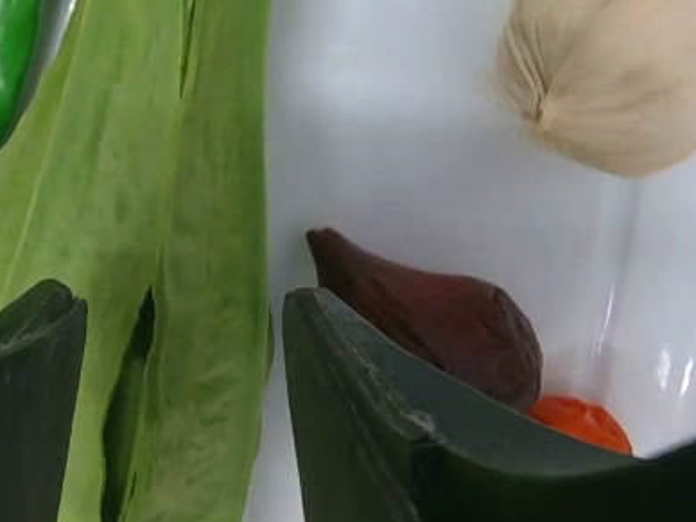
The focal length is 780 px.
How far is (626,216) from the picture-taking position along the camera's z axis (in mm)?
218

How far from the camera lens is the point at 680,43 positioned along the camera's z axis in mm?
166

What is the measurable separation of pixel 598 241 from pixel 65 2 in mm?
152

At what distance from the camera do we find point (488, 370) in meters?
0.184

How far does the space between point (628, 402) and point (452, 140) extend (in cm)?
8.9

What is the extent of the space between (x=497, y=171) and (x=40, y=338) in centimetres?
13.8

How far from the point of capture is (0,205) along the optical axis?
0.165m

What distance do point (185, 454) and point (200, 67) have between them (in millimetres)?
82

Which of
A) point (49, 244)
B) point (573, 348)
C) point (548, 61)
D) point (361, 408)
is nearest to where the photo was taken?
point (361, 408)

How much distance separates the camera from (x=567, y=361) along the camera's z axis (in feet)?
0.752

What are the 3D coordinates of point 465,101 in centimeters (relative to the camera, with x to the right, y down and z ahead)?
(2.9, -4.1, 20.4)

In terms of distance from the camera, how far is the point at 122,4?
14.4cm

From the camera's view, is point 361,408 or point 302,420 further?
point 302,420

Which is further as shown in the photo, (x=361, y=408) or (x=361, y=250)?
(x=361, y=250)

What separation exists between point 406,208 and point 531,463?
5.79 inches

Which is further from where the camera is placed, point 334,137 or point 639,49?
point 334,137

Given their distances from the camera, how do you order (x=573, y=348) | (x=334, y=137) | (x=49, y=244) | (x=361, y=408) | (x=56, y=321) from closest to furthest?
(x=361, y=408) < (x=56, y=321) < (x=49, y=244) < (x=334, y=137) < (x=573, y=348)

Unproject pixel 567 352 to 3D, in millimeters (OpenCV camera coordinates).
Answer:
(58, 24, 228)

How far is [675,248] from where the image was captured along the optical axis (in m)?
0.222

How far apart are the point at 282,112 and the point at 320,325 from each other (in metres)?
0.098

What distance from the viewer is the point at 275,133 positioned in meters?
0.202

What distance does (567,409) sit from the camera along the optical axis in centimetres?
21.6

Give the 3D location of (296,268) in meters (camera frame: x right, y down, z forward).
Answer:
(-0.015, 0.002, 0.213)
